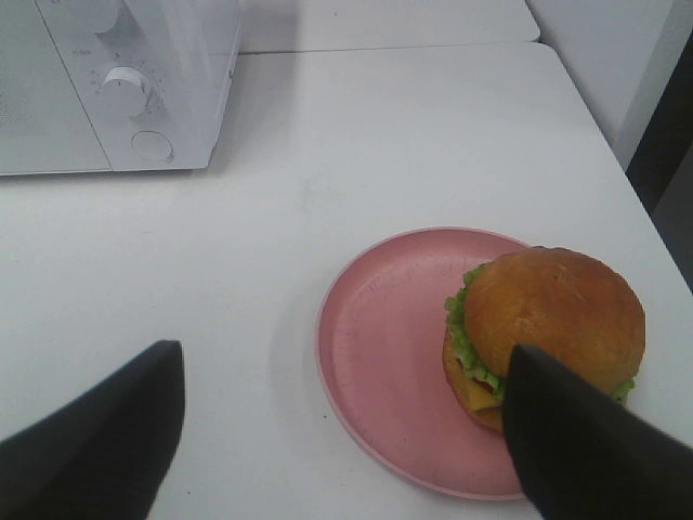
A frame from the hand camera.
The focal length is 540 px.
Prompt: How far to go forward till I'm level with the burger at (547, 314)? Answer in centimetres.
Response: 15.4 centimetres.

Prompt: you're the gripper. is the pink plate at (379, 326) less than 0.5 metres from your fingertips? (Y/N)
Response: Y.

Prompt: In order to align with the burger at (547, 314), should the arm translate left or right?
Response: Right.

